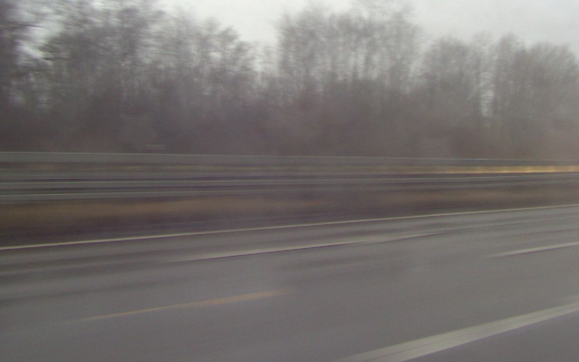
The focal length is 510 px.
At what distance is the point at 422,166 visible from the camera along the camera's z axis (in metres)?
14.9

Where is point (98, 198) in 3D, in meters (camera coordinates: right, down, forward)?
(-3.71, 0.33, 9.65)

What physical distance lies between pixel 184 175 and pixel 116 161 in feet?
5.67

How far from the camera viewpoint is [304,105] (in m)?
40.7

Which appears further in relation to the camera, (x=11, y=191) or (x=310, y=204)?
(x=310, y=204)

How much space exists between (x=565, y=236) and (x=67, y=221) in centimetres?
845

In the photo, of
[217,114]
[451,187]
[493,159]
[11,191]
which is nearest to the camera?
[11,191]

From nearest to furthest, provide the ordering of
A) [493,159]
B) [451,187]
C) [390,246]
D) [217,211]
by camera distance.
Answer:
[390,246] < [217,211] < [451,187] < [493,159]

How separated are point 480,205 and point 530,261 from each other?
6652 mm

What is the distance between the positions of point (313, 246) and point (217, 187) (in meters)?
3.38

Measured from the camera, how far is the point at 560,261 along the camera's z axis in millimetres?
7004

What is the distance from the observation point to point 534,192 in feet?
51.2

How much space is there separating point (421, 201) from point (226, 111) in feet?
87.9

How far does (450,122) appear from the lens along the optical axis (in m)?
50.5

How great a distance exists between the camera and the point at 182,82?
3874 centimetres

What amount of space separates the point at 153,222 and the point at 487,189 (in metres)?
9.80

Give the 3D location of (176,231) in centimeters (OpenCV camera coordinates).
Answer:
(-198, 85, 877)

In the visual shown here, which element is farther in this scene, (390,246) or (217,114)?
(217,114)

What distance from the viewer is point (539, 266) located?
6.60 metres

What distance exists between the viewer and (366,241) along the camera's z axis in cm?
807

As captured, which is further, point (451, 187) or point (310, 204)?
point (451, 187)

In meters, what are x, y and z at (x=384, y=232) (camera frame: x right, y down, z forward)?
(1.63, 0.84, 8.93)

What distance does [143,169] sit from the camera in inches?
395
